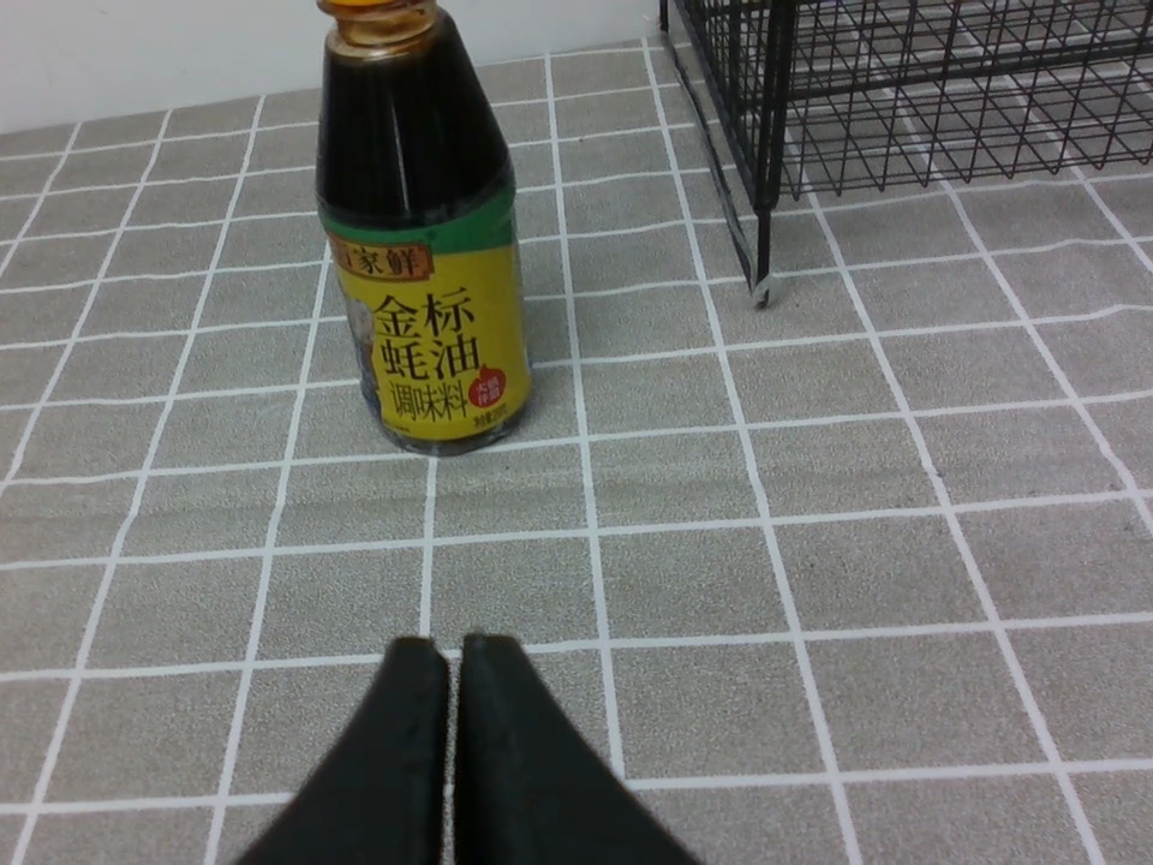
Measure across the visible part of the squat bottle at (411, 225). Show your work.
Actual size ≈ 5.3 cm
Opposite edges: (326, 233), (513, 216)
Size in the image = sqrt((513 - 326)^2 + (233 - 216)^2) = 188 px
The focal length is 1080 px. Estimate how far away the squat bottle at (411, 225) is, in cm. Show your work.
Distance from the camera = focal length * actual size / size in the image = 1080 * 5.3 / 188 = 30.4 cm
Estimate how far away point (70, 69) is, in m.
0.54
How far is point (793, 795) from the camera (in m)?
0.25
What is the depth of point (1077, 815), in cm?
23.6
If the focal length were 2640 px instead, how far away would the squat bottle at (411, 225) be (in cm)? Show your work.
Distance from the camera = focal length * actual size / size in the image = 2640 * 5.3 / 188 = 74.4 cm
